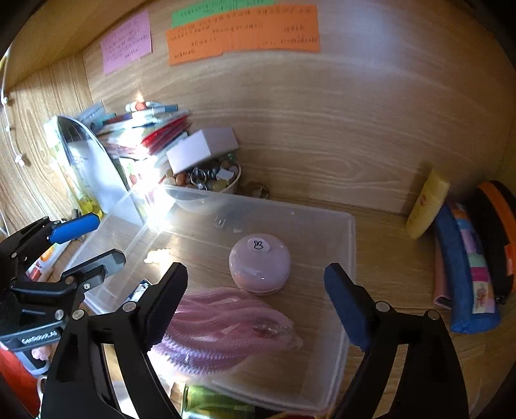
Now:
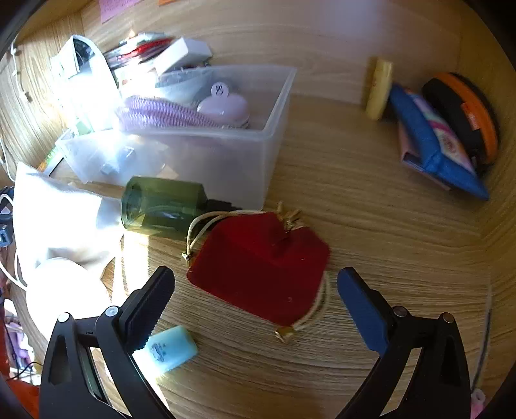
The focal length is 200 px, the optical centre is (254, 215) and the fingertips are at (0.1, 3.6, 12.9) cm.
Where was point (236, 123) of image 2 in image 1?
[277, 287]
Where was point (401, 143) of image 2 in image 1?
[437, 278]
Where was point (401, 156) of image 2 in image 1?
[435, 297]
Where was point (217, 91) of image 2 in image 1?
[255, 245]
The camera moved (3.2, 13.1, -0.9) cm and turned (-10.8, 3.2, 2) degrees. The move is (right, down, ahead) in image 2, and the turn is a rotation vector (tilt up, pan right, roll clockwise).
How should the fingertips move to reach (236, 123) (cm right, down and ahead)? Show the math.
Match in image 1: (277, 287)
Lens distortion: too large to triangulate
Depth by eye: about 20.1 cm
Right of the camera: about -2.0 cm
Down from the camera: about -10.0 cm
From the fingertips = (right, down, depth) - fingertips = (-2.0, -10.0, 20.1) - (0.1, 3.6, 12.9) = (-2.1, -13.6, 7.2) cm
Between the fingers? no
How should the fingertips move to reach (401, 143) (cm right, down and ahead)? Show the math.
Match in image 1: (437, 278)
Lens distortion: too large to triangulate
Depth by eye: about 19.1 cm
Right of the camera: about 18.7 cm
Down from the camera: about -9.0 cm
From the fingertips = (right, down, depth) - fingertips = (18.7, -9.0, 19.1) - (0.1, 3.6, 12.9) = (18.6, -12.6, 6.2) cm
Between the fingers? no
